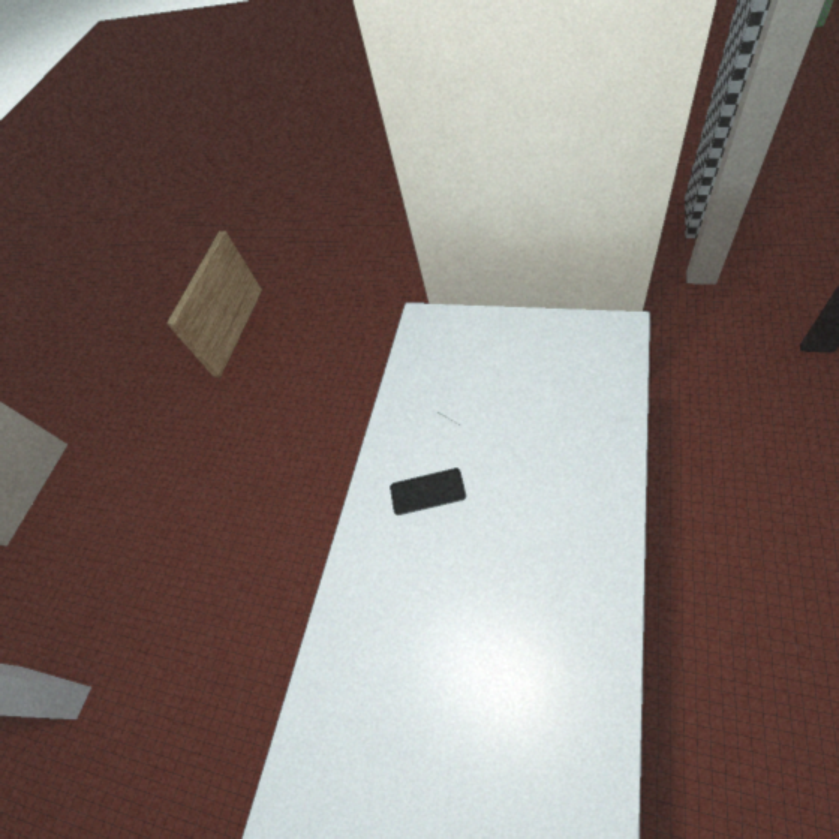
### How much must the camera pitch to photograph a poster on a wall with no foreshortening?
57 deg

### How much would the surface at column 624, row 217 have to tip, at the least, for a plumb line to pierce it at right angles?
90 deg

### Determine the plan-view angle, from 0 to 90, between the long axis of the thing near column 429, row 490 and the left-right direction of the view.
10 deg

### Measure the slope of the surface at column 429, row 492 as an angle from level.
0 deg

